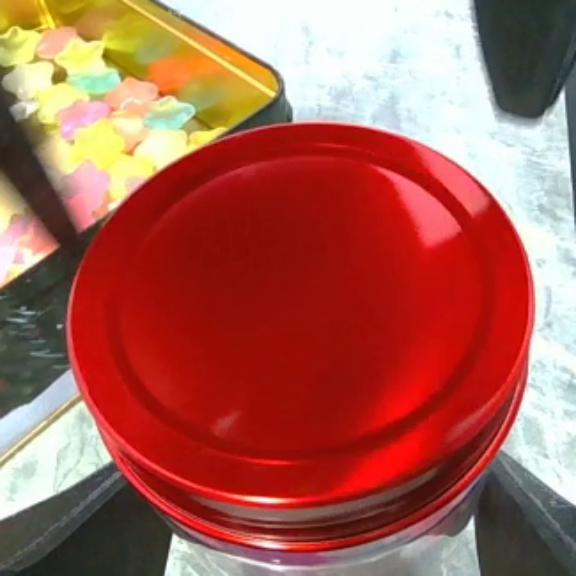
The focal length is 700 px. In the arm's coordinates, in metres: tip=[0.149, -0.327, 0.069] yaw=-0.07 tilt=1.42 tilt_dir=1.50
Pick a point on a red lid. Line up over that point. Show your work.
Red lid: pixel (300, 321)
Where the gripper would land: (328, 460)
Gap right in the image ~ 0.002 m
Gap up in the image ~ -0.011 m (measured parallel to the ground, though from here the point appears above the landing spot)
Image right, in the arm's axes = (cos(yaw), sin(yaw)) = (cos(-0.07), sin(-0.07)) = (0.998, -0.070)
Image up, in the arm's axes = (-sin(yaw), cos(yaw)) = (0.070, 0.998)
Move = gap right * image right + gap up * image up = 0.002 * (0.998, -0.070) + (-0.011) * (0.070, 0.998) = (0.001, -0.011) m
Goal = tip + move = (0.149, -0.327) + (0.001, -0.011) = (0.150, -0.338) m
Distance to move = sqrt(0.001**2 + (-0.011)**2) = 0.011 m
Lined up to begin with (within 0.02 m)? 0.011 < 0.02, so yes
